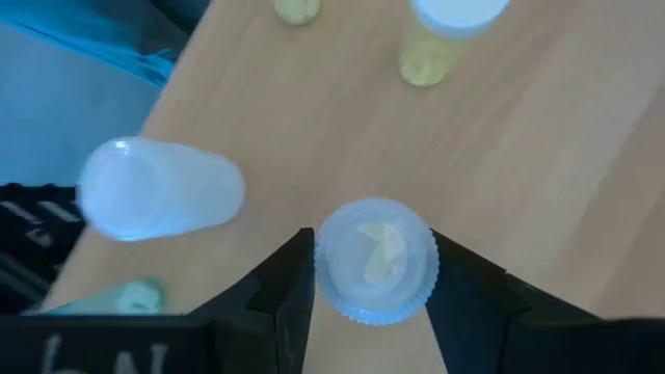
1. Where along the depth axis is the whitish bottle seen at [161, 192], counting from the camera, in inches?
Around 3.9in.
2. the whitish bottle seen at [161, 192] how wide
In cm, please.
My estimate is 3.0cm.
